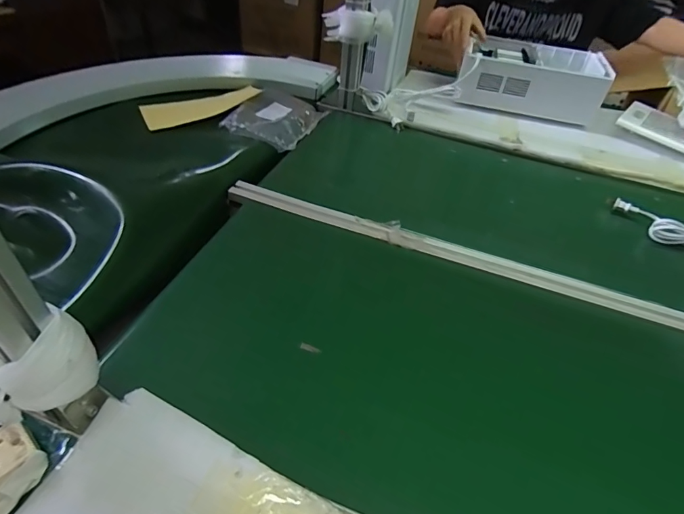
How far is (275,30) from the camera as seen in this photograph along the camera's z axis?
6.877ft

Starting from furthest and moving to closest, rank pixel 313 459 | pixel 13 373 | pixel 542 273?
1. pixel 542 273
2. pixel 313 459
3. pixel 13 373

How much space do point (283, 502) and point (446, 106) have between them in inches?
39.00

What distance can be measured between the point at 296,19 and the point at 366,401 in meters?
2.011

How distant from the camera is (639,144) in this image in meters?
1.038

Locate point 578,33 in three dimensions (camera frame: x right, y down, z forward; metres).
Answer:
(0.729, -0.690, 1.307)

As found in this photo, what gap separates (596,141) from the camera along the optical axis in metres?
1.038

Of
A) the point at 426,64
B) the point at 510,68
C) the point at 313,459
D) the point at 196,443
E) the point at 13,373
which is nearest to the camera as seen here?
the point at 13,373

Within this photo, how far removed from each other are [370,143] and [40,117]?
0.722 m

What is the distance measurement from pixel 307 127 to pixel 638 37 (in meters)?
1.047

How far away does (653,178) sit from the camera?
0.944m

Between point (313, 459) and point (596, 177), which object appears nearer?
point (313, 459)

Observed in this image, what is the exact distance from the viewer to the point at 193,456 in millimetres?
428

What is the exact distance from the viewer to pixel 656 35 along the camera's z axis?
121.0cm

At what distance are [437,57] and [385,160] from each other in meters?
1.211

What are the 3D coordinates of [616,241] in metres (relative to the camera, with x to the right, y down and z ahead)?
(0.539, -0.030, 0.831)

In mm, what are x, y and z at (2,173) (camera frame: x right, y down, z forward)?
(-596, -147, 742)

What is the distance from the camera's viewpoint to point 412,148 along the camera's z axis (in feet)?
3.373

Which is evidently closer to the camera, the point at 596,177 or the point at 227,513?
the point at 227,513

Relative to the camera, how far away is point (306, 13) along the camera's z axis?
2027 millimetres

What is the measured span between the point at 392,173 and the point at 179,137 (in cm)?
49.7

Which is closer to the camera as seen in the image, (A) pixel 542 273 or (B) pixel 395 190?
(A) pixel 542 273

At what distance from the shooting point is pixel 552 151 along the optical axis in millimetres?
989
